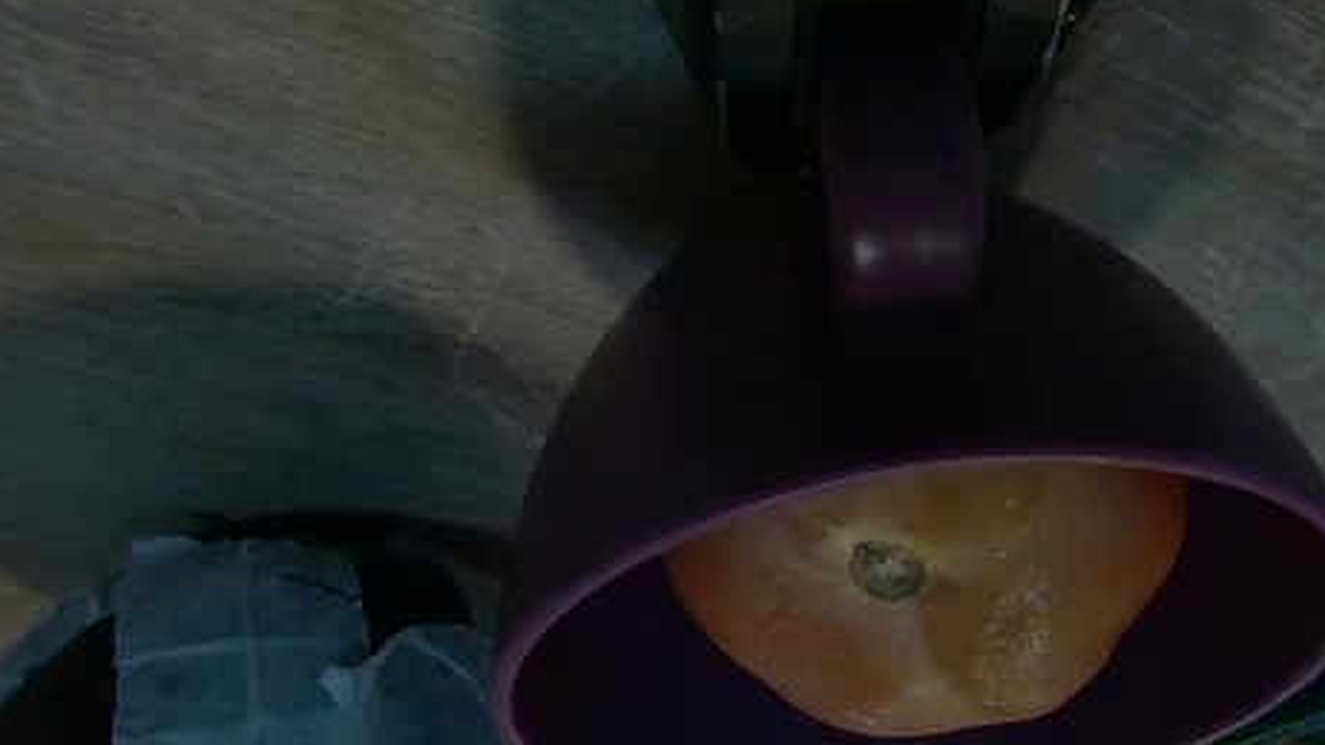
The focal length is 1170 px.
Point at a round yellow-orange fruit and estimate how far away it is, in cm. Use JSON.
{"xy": [915, 602], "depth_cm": 12.8}
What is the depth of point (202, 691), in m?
0.160
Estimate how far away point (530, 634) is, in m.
0.101
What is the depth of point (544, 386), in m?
0.173
